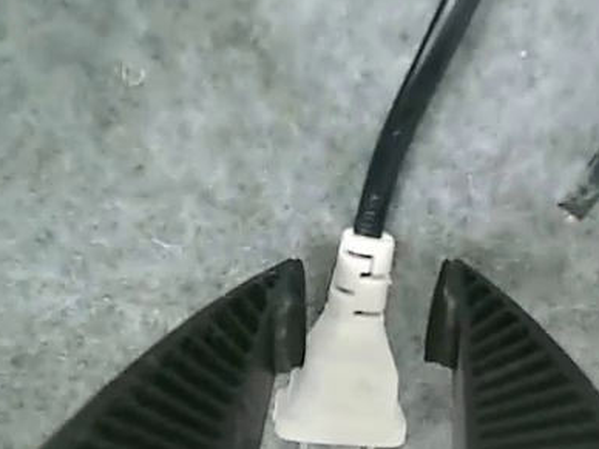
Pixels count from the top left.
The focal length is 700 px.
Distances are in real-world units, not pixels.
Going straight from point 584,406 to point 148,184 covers 8.0 cm.
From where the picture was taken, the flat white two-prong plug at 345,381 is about 13.2 cm away.
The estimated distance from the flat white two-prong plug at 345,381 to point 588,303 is 5.1 cm.
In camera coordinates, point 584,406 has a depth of 9.2 cm.
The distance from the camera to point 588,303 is 13.7 cm.
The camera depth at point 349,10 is 11.4 cm.
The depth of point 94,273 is 13.5 cm.
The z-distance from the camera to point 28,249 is 13.3 cm.
